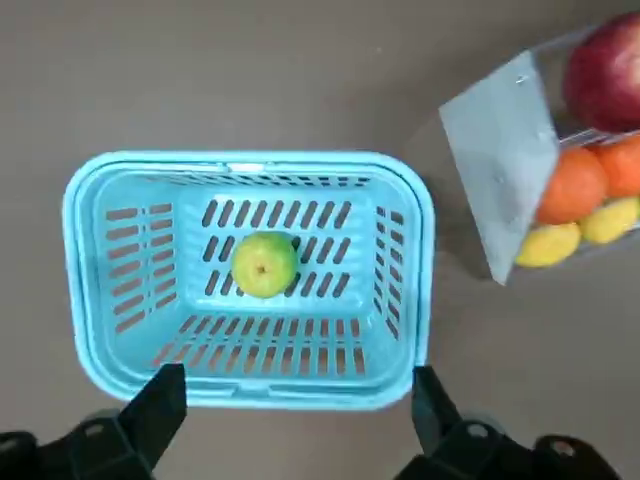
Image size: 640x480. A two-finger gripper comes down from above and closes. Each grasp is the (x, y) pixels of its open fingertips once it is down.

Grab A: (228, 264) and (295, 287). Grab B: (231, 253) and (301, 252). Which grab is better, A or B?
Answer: A

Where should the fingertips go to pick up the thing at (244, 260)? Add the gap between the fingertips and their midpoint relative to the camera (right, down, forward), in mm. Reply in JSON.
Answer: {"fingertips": [[237, 239], [293, 286]], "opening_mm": 90, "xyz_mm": [-69, 22, 480]}

